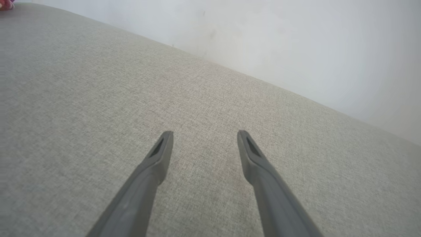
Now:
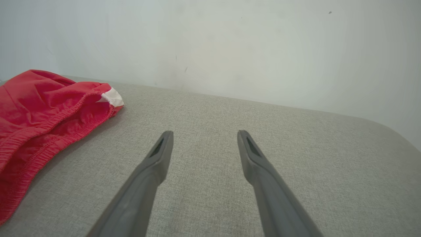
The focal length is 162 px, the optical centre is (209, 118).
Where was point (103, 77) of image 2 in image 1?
[114, 21]
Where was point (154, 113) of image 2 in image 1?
[154, 78]
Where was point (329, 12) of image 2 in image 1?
out of view
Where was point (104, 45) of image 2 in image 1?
out of view
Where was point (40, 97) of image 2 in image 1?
out of view
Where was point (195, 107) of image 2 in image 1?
[215, 82]
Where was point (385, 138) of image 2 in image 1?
out of view
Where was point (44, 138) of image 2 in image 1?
out of view
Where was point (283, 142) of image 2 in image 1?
[344, 172]
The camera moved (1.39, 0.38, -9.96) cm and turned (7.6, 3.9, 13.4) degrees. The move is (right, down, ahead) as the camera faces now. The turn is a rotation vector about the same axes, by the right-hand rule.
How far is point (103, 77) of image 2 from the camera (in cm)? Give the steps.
In image 1: (114, 21)
Lens distortion: small
Without the rotation = (114, 21) rotated by (-7.6, -3.9, -13.4) degrees = (87, 69)
Shift in x = 87 - 103 = -16 px
Pixels from centre = 87 - 209 = -122 px
Depth = (focal length * move right - pixels from centre * move ahead) / shift = (162 * 1.39 - (-122) * (-9.96)) / (-16) = (225.18 - 1215.12) / (-16) = -989.94 / (-16) = 61.9 cm
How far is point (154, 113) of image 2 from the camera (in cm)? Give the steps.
In image 1: (154, 78)
Lens distortion: small
Without the rotation = (154, 78) rotated by (-7.6, -3.9, -13.4) degrees = (137, 114)
Shift in x = 137 - 154 = -17 px
Pixels from centre = 137 - 209 = -72 px
Depth = (focal length * move right - pixels from centre * move ahead) / shift = (162 * 1.39 - (-72) * (-9.96)) / (-17) = (225.18 - 717.12) / (-17) = -491.94 / (-17) = 28.9 cm
